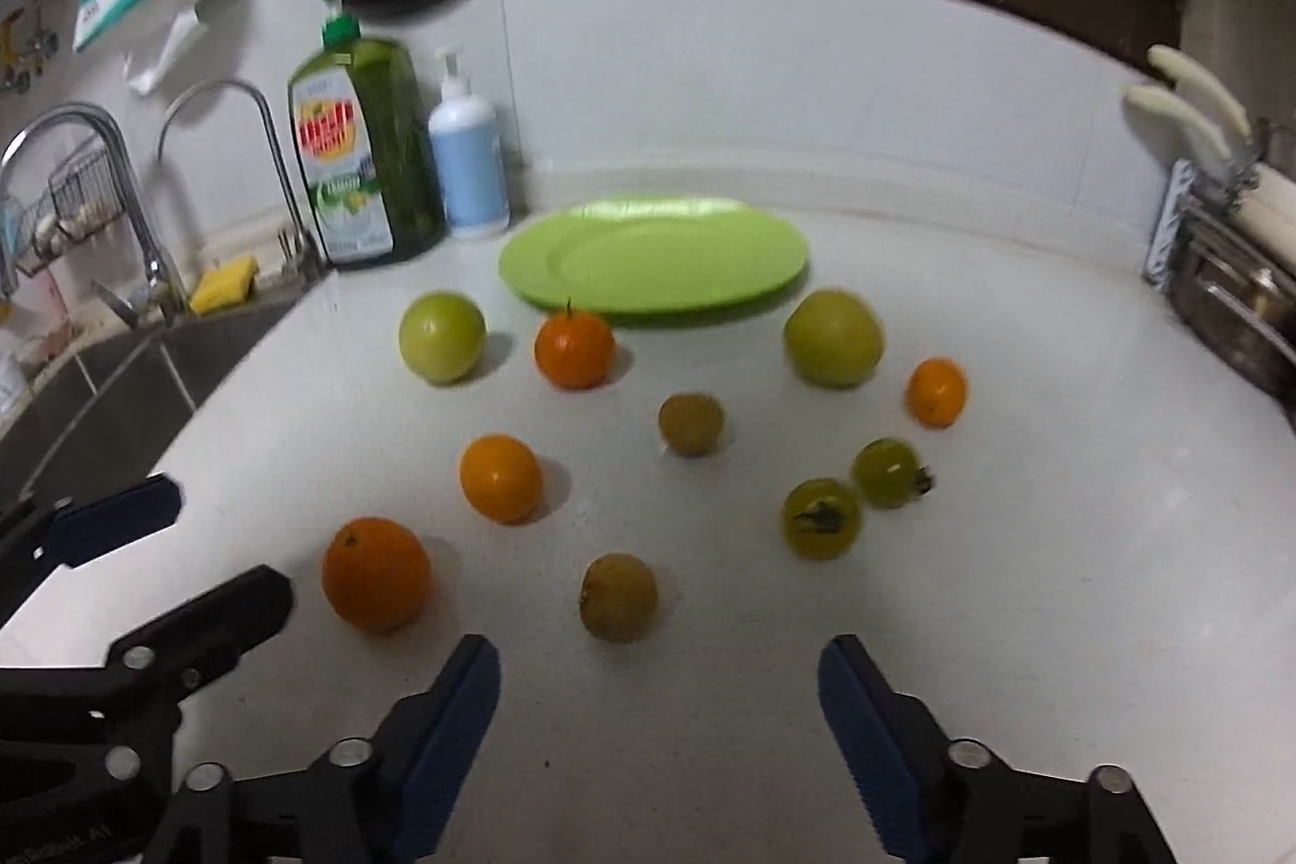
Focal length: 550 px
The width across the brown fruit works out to 2.5 cm.
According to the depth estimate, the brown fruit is 16.7 cm from the camera.
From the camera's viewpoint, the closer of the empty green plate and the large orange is the large orange.
